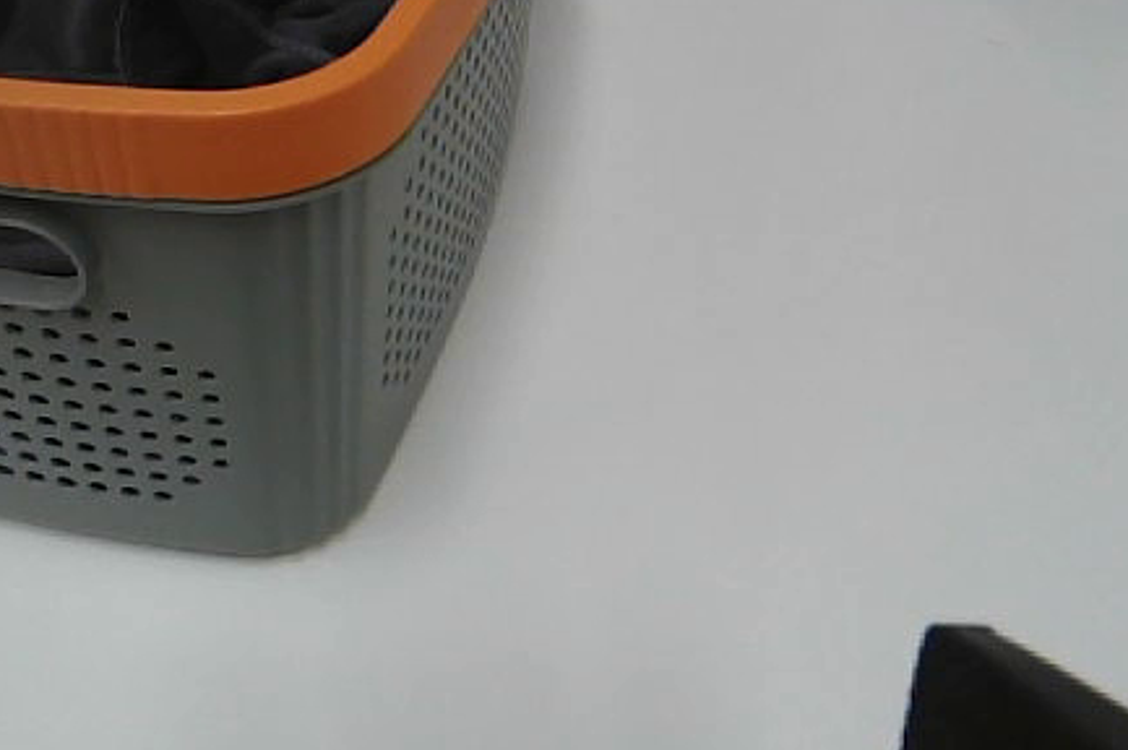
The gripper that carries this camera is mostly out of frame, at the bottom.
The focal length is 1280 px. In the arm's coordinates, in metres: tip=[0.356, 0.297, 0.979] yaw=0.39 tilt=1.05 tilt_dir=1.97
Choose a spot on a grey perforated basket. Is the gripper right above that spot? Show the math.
Grey perforated basket: pixel (95, 404)
Spot straight below the gripper: below the picture
Offset right in the picture ≈ -0.086 m
Offset up in the picture ≈ 0.176 m
Picture right, in the arm's axes = (cos(yaw), sin(yaw)) = (cos(0.39), sin(0.39)) = (0.925, 0.380)
Picture up, in the arm's axes = (-sin(yaw), cos(yaw)) = (-0.380, 0.925)
Move = offset right × picture right + offset up × picture up = -0.086 × (0.925, 0.380) + 0.176 × (-0.380, 0.925) = (-0.146, 0.130) m
New position = tip + move = (0.356, 0.297) + (-0.146, 0.130) = (0.210, 0.427) m
Distance to move = √((-0.146)² + 0.130²) = 0.195 m
Lined up (within 0.02 m)? 0.195 ≥ 0.02, so no
